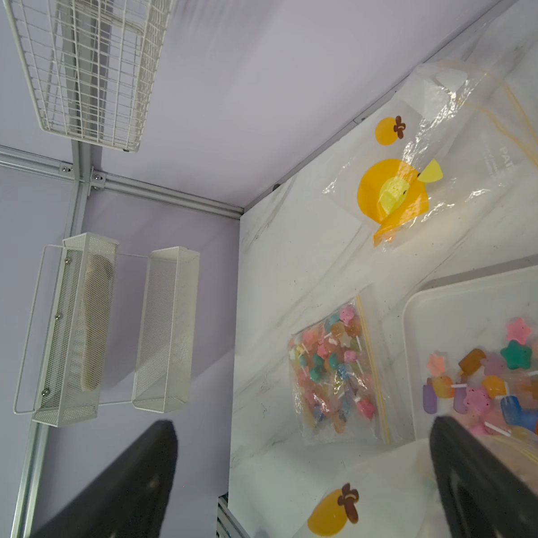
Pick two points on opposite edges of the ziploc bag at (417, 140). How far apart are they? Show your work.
True span ≈ 13.4 cm
Edges: (392, 97), (456, 206)
Apparent span = √((456 - 392)² + (206 - 97)²) = 126 px
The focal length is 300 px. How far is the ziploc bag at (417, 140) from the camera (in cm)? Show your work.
Depth = focal length × true span / apparent span = 300 × 13.4 / 126 = 31.9 cm
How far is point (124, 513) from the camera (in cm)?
7.0
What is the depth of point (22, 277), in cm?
62.4
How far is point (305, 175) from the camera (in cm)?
61.8
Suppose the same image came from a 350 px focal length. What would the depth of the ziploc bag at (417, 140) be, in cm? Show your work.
Depth = focal length × true span / apparent span = 350 × 13.4 / 126 = 37.2 cm
